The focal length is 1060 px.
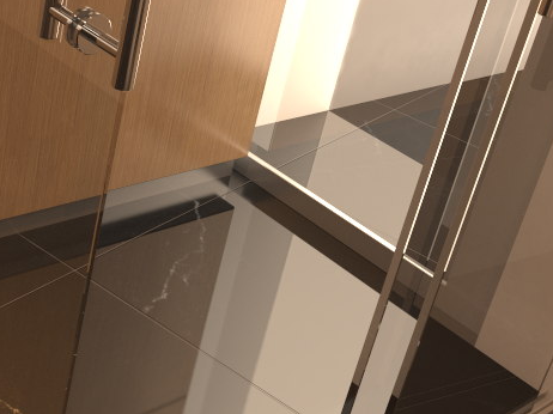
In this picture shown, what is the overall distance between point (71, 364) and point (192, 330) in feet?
4.75

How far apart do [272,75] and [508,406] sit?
1.35 metres

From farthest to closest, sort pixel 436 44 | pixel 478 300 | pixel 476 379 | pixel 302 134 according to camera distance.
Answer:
pixel 302 134 > pixel 436 44 > pixel 476 379 > pixel 478 300

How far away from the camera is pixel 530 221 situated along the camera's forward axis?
2212 mm

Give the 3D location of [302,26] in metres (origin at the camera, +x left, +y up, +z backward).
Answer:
(-0.08, 0.57, -3.38)

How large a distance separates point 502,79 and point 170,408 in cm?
116

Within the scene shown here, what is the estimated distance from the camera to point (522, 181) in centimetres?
208

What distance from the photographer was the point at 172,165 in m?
3.32

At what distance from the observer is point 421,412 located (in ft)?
7.53

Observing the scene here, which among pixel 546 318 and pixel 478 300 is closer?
pixel 478 300

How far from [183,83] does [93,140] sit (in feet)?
6.46

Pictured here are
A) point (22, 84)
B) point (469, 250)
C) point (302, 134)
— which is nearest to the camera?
point (22, 84)

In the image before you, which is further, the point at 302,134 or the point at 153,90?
the point at 302,134

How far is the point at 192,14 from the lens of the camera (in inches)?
120

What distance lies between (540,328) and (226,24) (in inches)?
50.0

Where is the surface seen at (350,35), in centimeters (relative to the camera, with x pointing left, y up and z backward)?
(-22, 53, -326)

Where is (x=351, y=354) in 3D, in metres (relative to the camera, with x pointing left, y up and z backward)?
(-0.20, -0.39, -2.93)

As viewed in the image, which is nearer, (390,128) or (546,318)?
(546,318)

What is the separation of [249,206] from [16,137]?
2390mm

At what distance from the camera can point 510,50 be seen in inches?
72.9

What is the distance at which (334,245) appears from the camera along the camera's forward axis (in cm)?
342

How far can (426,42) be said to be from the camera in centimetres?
308

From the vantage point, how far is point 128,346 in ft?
8.91
